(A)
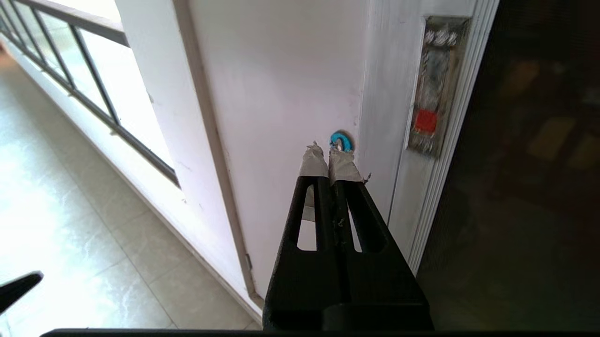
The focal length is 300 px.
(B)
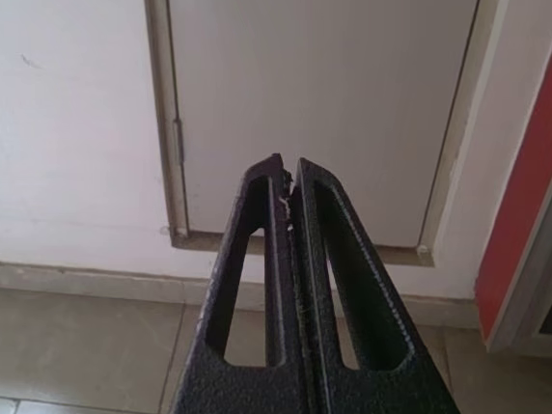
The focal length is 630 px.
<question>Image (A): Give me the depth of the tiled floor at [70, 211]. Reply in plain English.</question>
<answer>The tiled floor at [70, 211] has a depth from the camera of 2.27 metres.</answer>
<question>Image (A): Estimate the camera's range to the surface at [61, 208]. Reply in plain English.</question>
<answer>The camera is separated from the surface at [61, 208] by 2.30 metres.</answer>
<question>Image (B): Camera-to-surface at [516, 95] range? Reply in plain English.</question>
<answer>From where the picture was taken, the surface at [516, 95] is about 1.07 metres away.</answer>
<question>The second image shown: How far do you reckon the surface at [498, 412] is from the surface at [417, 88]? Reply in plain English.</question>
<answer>In the real scene, the surface at [498, 412] and the surface at [417, 88] are separated by 0.69 metres, point to point.</answer>
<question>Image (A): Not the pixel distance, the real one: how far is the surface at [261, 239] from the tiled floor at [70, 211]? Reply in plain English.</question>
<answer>The straight-line distance between the surface at [261, 239] and the tiled floor at [70, 211] is 2.03 metres.</answer>
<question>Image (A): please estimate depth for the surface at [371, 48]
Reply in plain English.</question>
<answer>From where the picture was taken, the surface at [371, 48] is about 0.41 metres away.</answer>
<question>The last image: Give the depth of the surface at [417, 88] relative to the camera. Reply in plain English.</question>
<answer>The scene depth at the surface at [417, 88] is 1.12 metres.</answer>
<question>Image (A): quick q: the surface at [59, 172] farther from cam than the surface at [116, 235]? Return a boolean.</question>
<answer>true</answer>
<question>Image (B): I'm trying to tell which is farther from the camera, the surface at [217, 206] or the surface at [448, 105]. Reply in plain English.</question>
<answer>Of the two, the surface at [217, 206] and the surface at [448, 105], the farther is the surface at [217, 206].</answer>
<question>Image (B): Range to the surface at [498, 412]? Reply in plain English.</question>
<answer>The range from the camera to the surface at [498, 412] is 1.31 metres.</answer>
